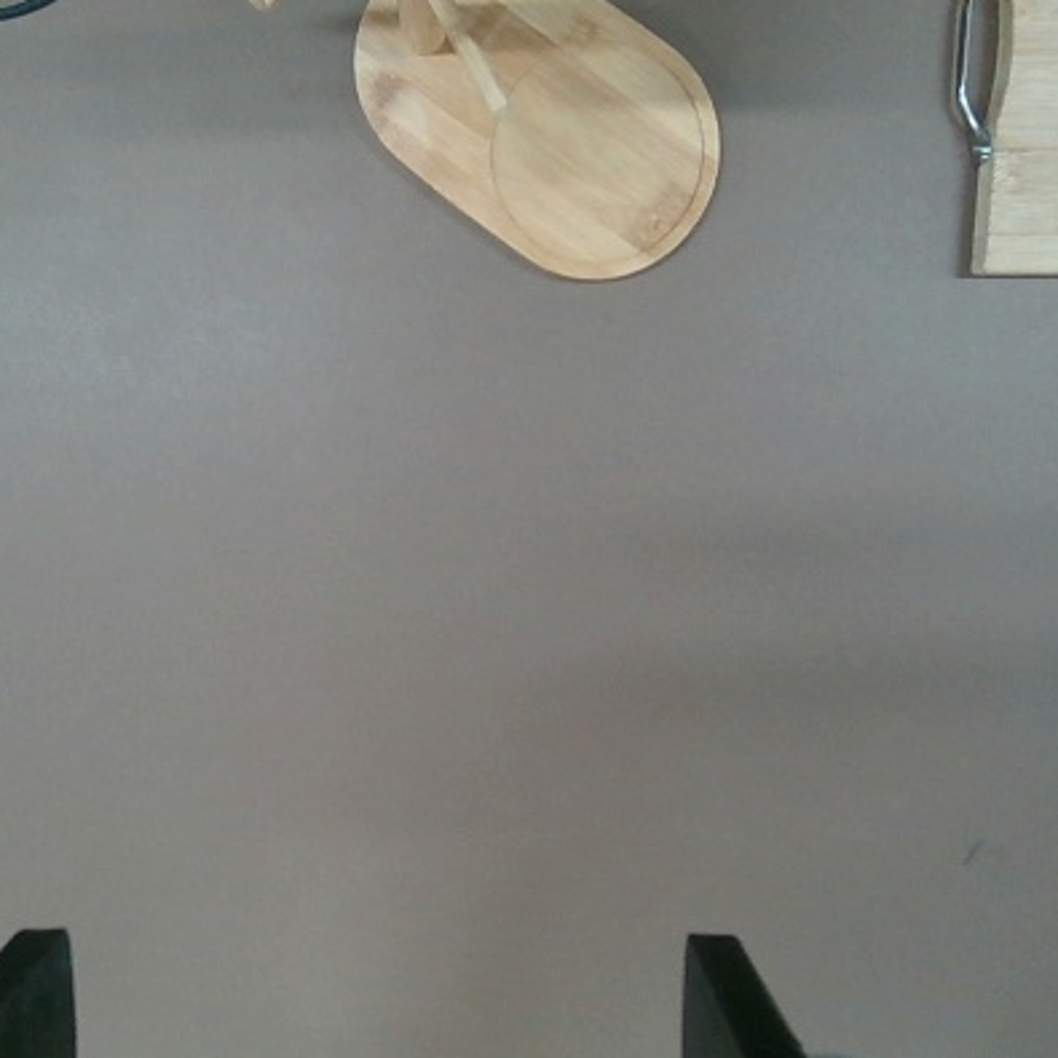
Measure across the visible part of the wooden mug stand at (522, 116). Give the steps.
Actual size ≈ 13.6 cm
Edge pixels: (456, 208), (604, 4)
Apparent size = √((604 - 456)² + (208 - 4)²) = 252 px
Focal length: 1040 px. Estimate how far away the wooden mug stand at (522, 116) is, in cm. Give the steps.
Distance = focal length × actual size / apparent size = 1040 × 13.6 / 252 = 56.1 cm
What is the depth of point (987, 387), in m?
0.613
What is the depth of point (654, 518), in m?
0.630
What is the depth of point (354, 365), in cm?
61.6
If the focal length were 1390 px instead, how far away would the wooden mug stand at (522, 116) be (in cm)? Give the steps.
Distance = focal length × actual size / apparent size = 1390 × 13.6 / 252 = 75.0 cm
